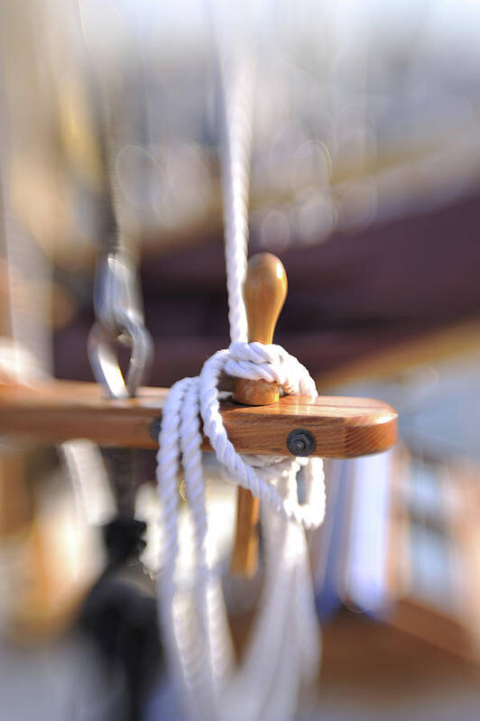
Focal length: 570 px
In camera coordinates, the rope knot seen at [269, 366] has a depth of 51.2 centimeters.
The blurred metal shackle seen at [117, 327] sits 56.7 centimeters from the camera.
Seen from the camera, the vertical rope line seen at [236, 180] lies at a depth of 64.1 centimeters.
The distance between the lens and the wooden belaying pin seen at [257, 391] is 52.0 centimeters.
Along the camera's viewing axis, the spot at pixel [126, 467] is 71.7 centimeters out.
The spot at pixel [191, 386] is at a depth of 52.3 centimeters.
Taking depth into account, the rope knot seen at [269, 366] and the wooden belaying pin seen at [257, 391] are 2.6 centimeters apart.
